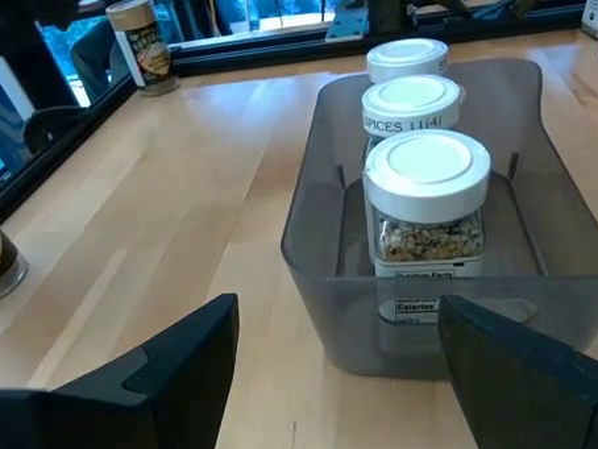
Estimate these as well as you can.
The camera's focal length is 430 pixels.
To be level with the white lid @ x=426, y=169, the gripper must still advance 56 millimeters.
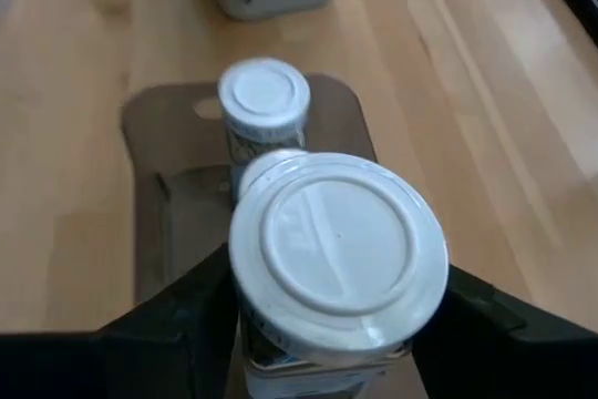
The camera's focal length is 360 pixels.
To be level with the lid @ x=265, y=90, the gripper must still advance 87 millimeters.
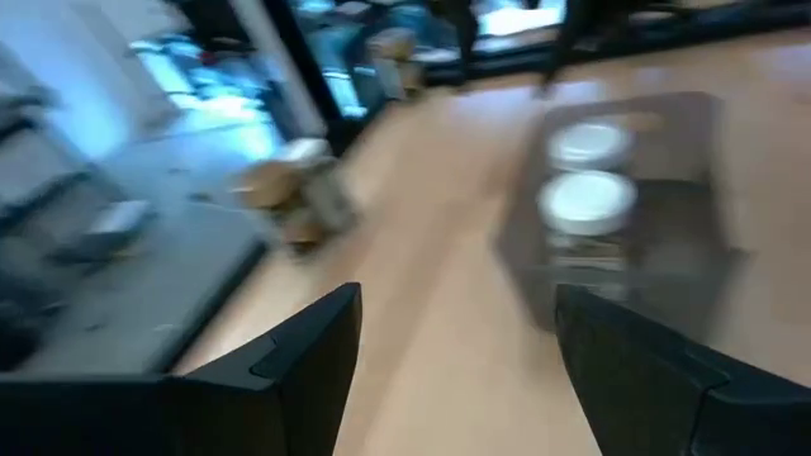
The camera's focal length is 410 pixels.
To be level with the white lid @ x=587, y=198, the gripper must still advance 134 millimeters.
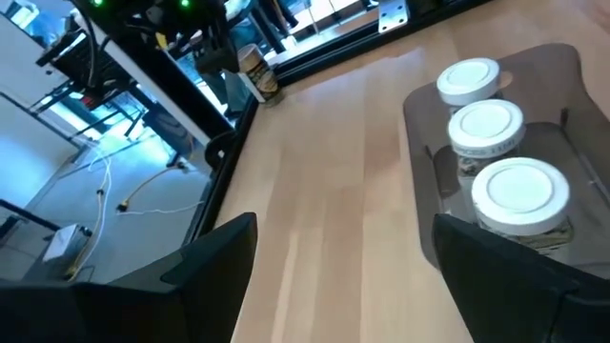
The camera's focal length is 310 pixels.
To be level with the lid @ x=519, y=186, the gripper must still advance 59 millimeters.
